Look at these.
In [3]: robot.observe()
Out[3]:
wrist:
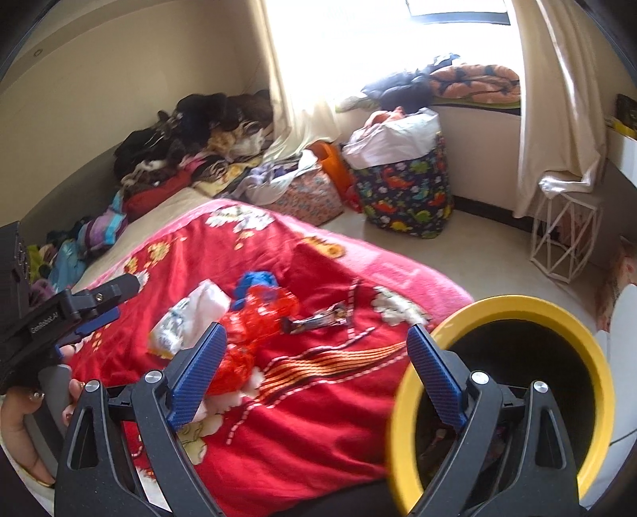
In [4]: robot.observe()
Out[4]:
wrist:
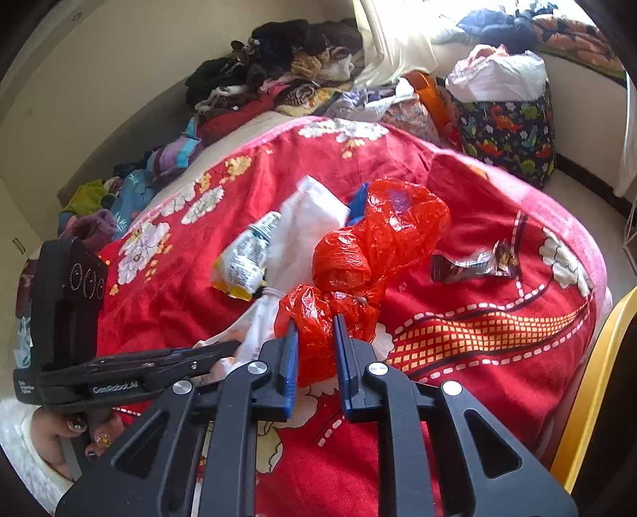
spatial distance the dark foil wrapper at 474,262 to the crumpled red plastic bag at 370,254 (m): 0.085
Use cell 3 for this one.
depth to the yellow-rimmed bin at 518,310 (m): 0.197
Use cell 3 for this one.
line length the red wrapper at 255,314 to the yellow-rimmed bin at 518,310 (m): 0.298
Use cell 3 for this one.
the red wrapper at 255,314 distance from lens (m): 0.263
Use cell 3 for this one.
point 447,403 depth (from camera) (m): 0.069
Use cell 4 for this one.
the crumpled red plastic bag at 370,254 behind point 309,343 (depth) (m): 0.033
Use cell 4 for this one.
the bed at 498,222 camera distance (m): 0.175
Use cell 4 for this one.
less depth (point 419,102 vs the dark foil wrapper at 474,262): dark foil wrapper at 474,262
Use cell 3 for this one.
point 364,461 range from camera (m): 0.171
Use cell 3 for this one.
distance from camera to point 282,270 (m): 0.368
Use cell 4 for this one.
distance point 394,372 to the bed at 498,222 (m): 0.185
